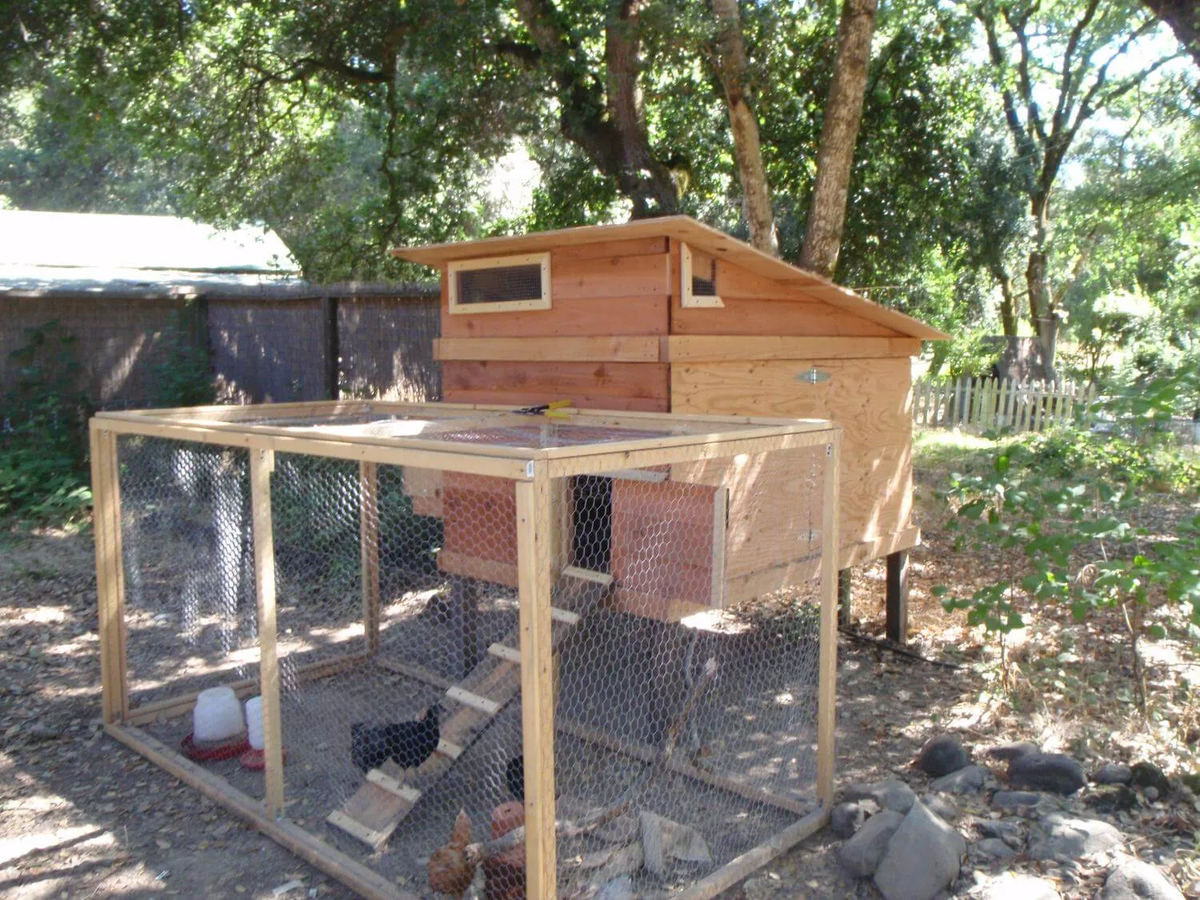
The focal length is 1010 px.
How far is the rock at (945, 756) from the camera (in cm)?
388.3
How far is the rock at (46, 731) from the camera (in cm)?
438.3
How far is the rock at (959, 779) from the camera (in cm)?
365.6
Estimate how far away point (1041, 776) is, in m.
3.59
